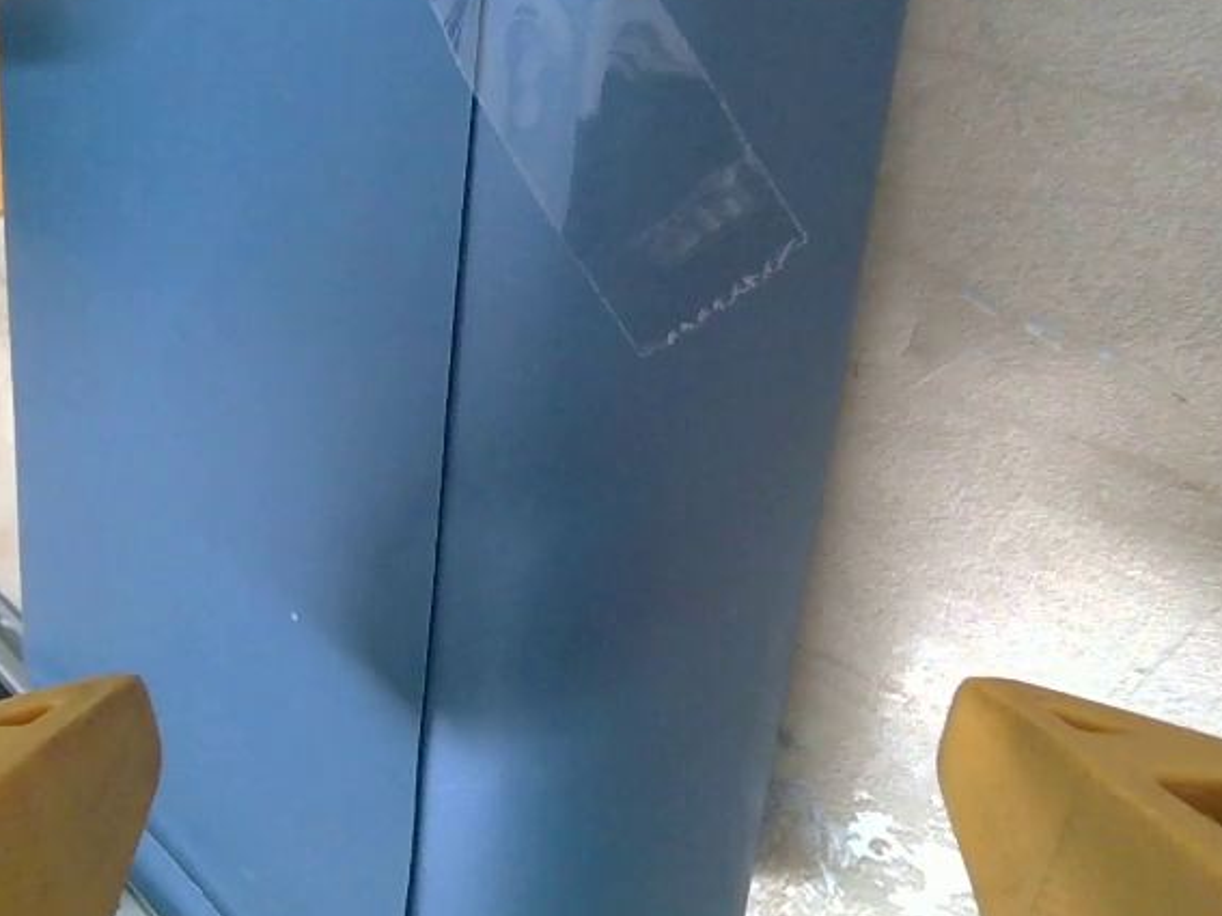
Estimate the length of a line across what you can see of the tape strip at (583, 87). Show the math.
Physical size: about 2.0 cm
Edges: (503, 137), (677, 30)
Apparent size = sqrt((677 - 503)^2 + (137 - 30)^2) = 204 px
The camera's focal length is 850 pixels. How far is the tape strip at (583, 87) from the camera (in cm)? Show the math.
Depth = focal length * physical size / apparent size = 850 * 2.0 / 204 = 8.3 cm
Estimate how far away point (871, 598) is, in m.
0.138
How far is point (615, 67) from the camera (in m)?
0.082
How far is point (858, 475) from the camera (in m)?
0.137
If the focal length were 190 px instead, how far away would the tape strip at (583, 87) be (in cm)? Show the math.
Depth = focal length * physical size / apparent size = 190 * 2.0 / 204 = 1.9 cm
